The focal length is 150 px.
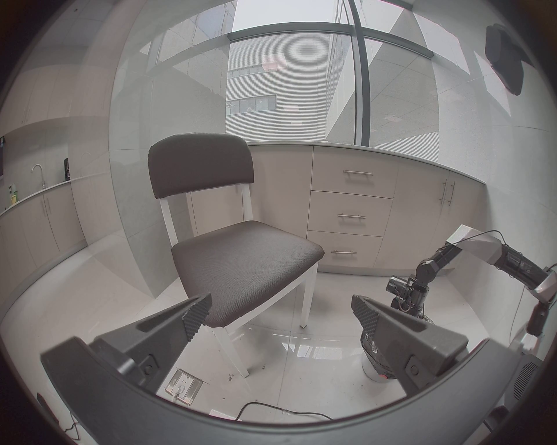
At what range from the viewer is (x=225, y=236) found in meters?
0.50

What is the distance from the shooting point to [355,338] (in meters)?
0.53

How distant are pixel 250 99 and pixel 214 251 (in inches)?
53.74

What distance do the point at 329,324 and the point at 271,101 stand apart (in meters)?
1.62

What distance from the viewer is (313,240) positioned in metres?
0.85

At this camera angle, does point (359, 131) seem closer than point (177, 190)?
No

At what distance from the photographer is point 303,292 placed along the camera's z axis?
2.649 ft

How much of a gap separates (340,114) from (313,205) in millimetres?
868

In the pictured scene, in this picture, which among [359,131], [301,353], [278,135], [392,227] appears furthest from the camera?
[278,135]

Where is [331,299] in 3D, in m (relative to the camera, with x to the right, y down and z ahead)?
(0.296, 0.439, 0.760)

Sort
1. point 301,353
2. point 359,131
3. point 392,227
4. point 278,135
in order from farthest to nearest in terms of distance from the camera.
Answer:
point 278,135, point 359,131, point 392,227, point 301,353

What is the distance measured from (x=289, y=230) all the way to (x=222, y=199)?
44.2 cm

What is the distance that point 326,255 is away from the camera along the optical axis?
2.861 ft

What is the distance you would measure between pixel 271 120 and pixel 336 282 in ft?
4.45

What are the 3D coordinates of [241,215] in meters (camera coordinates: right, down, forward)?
(-0.224, -0.038, 0.881)

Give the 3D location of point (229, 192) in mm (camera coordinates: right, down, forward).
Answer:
(-291, -173, 842)

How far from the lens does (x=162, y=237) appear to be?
2.397 ft

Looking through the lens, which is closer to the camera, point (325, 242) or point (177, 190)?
point (177, 190)

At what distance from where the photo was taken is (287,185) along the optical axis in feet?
2.52

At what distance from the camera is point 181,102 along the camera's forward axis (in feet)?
2.21

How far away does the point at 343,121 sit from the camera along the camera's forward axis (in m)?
1.01

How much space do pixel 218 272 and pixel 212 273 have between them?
0.01m

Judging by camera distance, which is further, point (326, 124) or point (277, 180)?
point (326, 124)
